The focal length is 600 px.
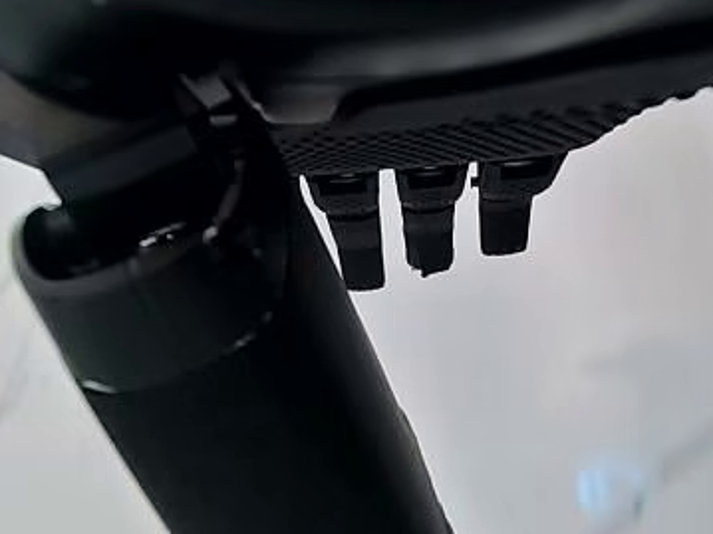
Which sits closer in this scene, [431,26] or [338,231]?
[431,26]

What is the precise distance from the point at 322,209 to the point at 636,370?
0.363m

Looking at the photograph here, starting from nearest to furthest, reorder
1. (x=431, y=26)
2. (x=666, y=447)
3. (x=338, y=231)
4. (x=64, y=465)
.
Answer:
1. (x=431, y=26)
2. (x=338, y=231)
3. (x=666, y=447)
4. (x=64, y=465)

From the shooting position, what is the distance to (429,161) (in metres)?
0.088

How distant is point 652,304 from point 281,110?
0.424m

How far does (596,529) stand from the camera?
1.324 ft

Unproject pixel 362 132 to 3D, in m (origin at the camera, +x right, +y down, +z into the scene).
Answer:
(0.001, -0.015, 0.068)

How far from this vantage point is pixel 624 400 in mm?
417

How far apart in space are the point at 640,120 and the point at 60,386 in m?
0.566

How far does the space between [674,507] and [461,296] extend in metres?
0.211

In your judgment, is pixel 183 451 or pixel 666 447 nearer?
pixel 183 451

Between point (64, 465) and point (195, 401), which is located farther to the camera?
point (64, 465)

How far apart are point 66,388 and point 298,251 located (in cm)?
60.2

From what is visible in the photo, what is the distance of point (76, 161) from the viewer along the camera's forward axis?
56 millimetres

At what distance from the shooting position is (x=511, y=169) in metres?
0.136

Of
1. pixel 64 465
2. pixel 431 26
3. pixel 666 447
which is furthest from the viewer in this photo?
pixel 64 465

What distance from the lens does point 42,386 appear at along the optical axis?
59.7 cm

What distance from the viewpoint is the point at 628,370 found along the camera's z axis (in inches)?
16.56

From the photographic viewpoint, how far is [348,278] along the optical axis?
0.163 metres

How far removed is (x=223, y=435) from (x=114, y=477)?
54.1cm

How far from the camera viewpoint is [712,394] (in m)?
0.395

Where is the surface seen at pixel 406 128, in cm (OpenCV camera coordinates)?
(0.6, -1.6, 7.0)

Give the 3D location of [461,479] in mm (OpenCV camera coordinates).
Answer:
(82, 166, 454)
